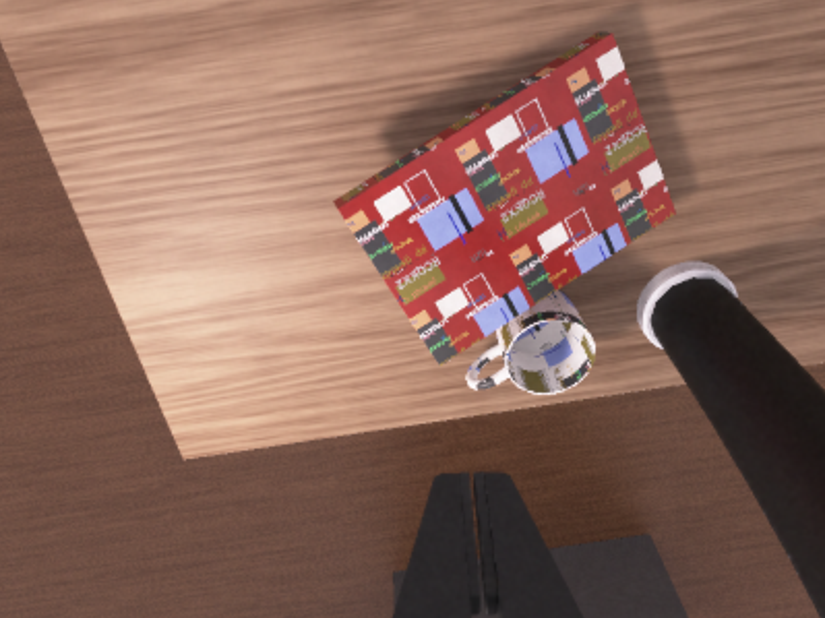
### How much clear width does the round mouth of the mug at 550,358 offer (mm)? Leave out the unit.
76

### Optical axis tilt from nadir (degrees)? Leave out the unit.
30

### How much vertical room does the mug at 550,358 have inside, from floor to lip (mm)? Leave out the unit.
64

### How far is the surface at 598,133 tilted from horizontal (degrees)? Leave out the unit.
13

